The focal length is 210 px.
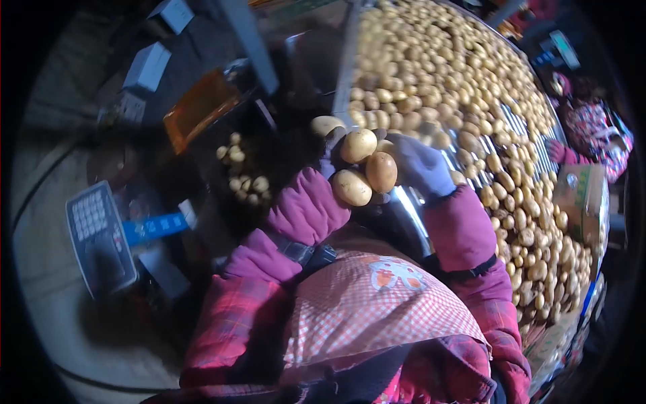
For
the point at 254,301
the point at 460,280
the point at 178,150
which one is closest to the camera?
the point at 254,301

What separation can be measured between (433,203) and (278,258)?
0.759 feet

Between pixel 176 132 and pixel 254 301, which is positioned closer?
pixel 254 301

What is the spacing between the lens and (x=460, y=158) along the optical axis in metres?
0.439

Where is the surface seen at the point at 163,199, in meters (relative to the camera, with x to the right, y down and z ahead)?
(-1.197, -0.052, 1.171)

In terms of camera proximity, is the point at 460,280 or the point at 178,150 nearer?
the point at 460,280

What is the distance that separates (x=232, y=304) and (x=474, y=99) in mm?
682

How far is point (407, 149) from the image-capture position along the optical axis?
0.267 meters

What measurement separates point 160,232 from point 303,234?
52.3cm

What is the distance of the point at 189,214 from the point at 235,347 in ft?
2.276

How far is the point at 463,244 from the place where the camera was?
0.237m

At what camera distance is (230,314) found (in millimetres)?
176

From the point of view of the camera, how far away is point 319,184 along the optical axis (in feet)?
0.941

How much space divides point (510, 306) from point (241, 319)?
1.164 feet

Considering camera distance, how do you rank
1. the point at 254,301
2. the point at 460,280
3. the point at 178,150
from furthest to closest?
the point at 178,150 → the point at 460,280 → the point at 254,301

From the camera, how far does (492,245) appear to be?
0.236 metres

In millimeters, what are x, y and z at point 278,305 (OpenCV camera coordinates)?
(-58, 119, 224)

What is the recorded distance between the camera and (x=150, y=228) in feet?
1.483

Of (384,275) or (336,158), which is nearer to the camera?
(384,275)

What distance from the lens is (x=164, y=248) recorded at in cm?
131.6

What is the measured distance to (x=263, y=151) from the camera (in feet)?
2.600

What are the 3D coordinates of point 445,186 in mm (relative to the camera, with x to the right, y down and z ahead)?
(165, -28, 254)

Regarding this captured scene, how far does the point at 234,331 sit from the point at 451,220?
284 mm
